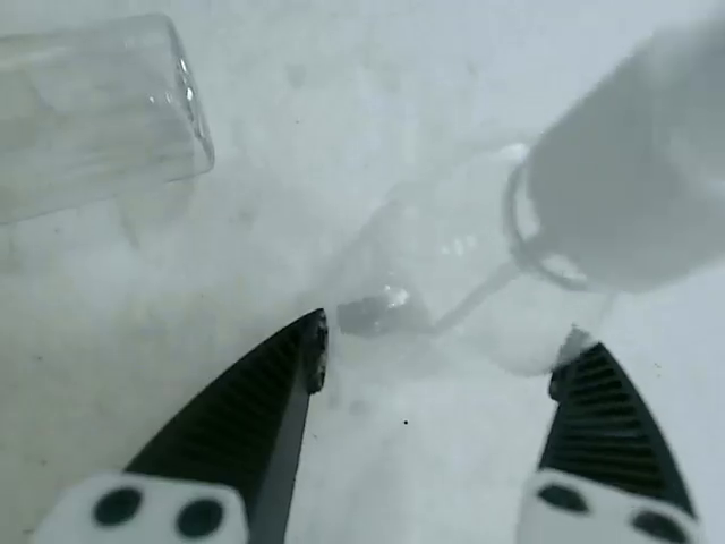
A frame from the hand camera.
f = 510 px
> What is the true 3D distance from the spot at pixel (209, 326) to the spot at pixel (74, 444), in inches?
2.0 in
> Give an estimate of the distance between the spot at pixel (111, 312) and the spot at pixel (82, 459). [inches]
1.8 in
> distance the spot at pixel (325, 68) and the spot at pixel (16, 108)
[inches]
4.4 in
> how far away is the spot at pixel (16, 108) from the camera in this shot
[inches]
6.8 in
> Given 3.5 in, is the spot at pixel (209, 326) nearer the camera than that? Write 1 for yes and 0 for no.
0
